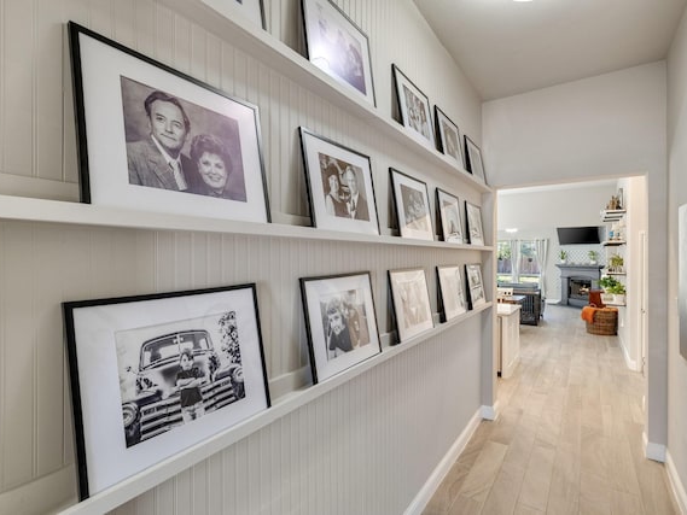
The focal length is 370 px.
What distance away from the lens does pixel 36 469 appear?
66cm

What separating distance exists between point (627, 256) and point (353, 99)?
6.07 meters

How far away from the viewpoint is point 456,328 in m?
2.76

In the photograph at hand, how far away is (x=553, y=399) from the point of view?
385 cm

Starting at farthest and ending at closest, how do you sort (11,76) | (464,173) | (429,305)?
1. (464,173)
2. (429,305)
3. (11,76)

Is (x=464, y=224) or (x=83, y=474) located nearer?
(x=83, y=474)

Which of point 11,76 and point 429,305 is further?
point 429,305

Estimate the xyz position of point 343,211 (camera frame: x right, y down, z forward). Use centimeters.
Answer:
(0, -17, 138)

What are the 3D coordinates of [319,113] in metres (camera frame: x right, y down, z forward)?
(-0.09, -0.52, 1.34)

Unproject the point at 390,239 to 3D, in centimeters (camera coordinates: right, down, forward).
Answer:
(20, -8, 158)

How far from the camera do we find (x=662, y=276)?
2.72m

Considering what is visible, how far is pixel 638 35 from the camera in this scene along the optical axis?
8.02 feet

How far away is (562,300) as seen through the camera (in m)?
10.8

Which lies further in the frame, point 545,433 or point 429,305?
point 545,433

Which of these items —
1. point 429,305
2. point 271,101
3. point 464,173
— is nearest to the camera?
point 271,101

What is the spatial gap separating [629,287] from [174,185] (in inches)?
253

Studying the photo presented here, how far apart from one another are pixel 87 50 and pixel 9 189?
29cm

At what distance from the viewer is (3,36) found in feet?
2.05

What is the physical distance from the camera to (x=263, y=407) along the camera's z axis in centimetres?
101

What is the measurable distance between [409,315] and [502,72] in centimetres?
228

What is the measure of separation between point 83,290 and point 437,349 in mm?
2096

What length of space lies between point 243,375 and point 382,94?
1457mm

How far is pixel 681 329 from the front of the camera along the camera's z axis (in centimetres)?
214
